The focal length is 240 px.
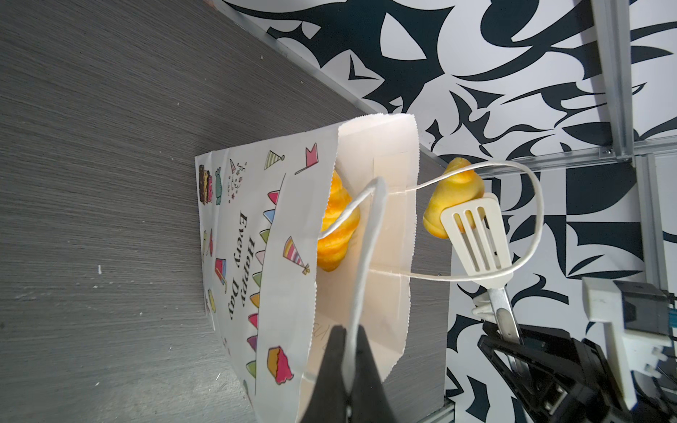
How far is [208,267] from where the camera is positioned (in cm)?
30.0

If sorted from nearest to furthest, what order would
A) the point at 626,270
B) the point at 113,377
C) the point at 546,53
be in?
the point at 113,377
the point at 546,53
the point at 626,270

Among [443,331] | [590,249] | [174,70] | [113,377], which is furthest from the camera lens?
[443,331]

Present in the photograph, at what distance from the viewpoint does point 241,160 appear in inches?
9.47

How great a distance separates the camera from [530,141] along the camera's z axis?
672 mm

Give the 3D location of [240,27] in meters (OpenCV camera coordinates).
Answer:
(-0.163, -0.286, 0.399)

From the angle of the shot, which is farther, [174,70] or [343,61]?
[343,61]

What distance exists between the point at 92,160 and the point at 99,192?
0.035 metres

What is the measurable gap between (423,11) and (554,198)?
2.135 feet

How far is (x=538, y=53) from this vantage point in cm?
41.0

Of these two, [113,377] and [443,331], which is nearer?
[113,377]

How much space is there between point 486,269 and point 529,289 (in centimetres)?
65.3

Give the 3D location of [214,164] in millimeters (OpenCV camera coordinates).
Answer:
(-147, -53, 293)

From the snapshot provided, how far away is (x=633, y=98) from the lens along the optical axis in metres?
0.455

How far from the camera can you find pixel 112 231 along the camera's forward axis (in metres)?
0.302

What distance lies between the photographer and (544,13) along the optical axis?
346mm

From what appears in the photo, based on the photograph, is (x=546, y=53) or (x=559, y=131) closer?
(x=546, y=53)

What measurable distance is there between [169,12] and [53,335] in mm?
396

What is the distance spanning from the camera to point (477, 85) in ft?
1.661

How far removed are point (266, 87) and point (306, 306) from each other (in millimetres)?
393

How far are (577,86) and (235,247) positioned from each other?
665mm

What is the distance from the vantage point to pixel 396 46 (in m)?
0.444

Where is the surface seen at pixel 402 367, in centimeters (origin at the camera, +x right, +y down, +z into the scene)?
(17.0, 38.6, 65.5)
